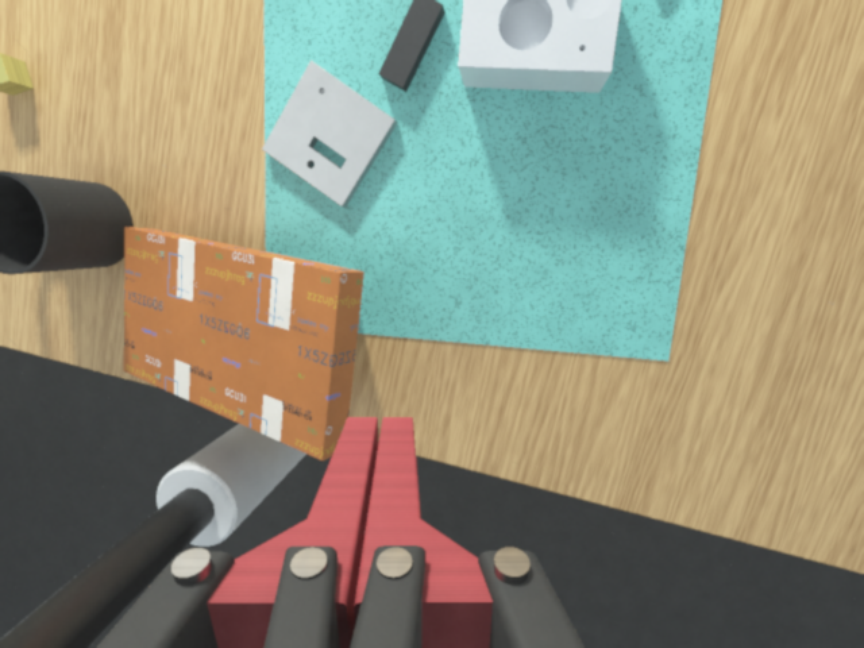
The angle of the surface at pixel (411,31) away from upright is 90 degrees.
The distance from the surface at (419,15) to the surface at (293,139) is 144 millimetres.
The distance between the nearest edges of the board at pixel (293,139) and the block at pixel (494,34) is 63 millimetres.
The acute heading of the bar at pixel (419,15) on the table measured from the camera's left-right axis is 61 degrees.
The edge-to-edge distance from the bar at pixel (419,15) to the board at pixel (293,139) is 22 millimetres.
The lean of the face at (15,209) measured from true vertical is 0 degrees.
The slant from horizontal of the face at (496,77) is 90 degrees.
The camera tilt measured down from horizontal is 76 degrees.
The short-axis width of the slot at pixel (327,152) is 10 millimetres.
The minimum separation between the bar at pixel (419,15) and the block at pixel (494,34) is 21 millimetres.
